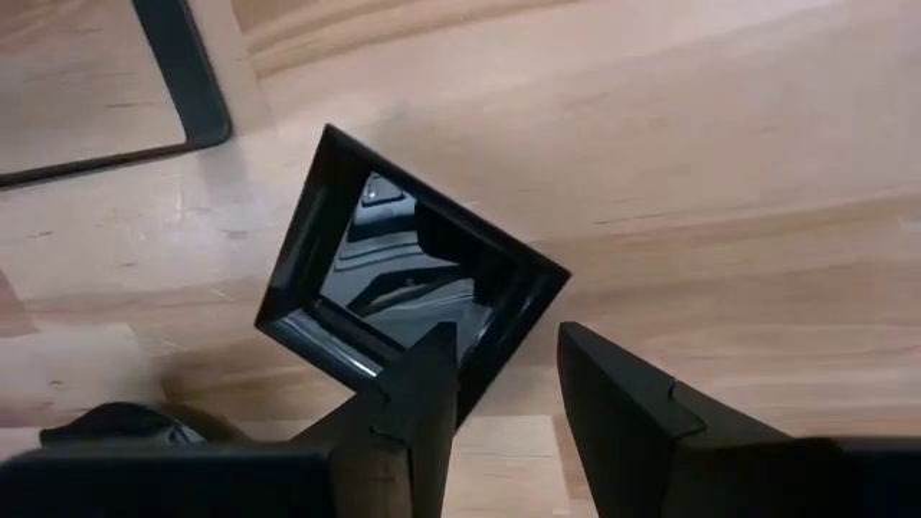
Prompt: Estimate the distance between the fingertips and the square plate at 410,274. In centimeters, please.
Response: 3.4

